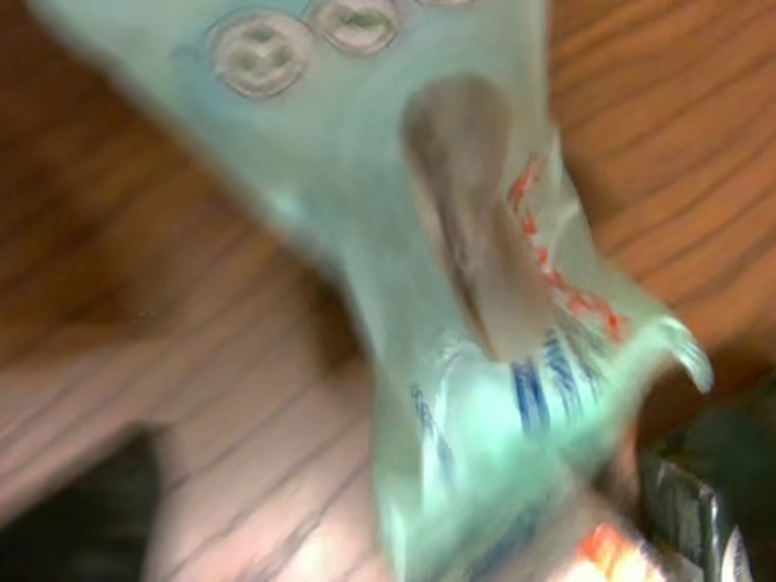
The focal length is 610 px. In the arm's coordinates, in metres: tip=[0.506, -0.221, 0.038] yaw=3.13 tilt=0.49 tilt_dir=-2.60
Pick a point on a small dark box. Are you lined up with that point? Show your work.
Small dark box: at (687, 502)
Going straight down, the gripper lands at: (341, 368)
Error right in the image ≈ 0.093 m
Error up in the image ≈ -0.048 m
Image right, in the arm's axes = (cos(yaw), sin(yaw)) = (cos(3.13), sin(3.13)) = (-1.000, 0.012)
Image up, in the arm's axes = (-sin(yaw), cos(yaw)) = (-0.012, -1.000)
Move = error right * image right + error up * image up = 0.093 * (-1.000, 0.012) + (-0.048) * (-0.012, -1.000) = (-0.092, 0.049) m
Goal = tip + move = (0.506, -0.221) + (-0.092, 0.049) = (0.414, -0.172) m
Length of the move = sqrt((-0.092)^2 + 0.049^2) = 0.104 m
Lined up (within 0.02 m)? 0.104 >= 0.02, so no
